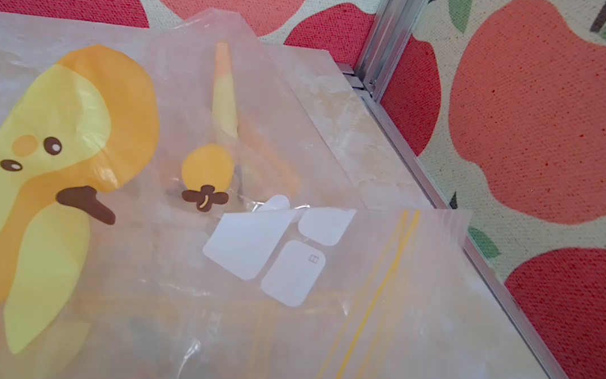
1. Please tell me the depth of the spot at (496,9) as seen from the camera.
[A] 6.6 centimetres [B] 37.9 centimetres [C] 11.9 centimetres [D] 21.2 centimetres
[B] 37.9 centimetres
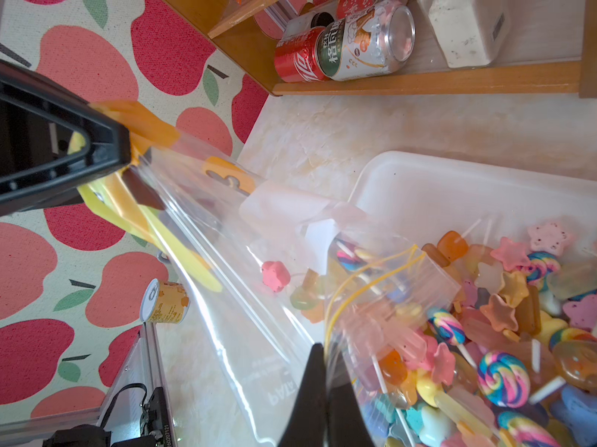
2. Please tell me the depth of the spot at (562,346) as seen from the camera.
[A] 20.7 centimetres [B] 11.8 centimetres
[B] 11.8 centimetres
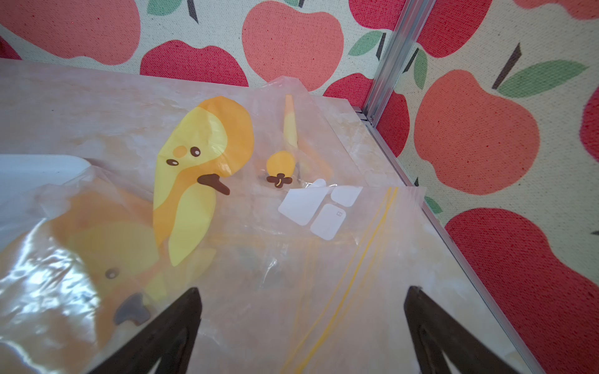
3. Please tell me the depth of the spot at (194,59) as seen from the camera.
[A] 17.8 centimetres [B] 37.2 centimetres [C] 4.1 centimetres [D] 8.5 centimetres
[B] 37.2 centimetres
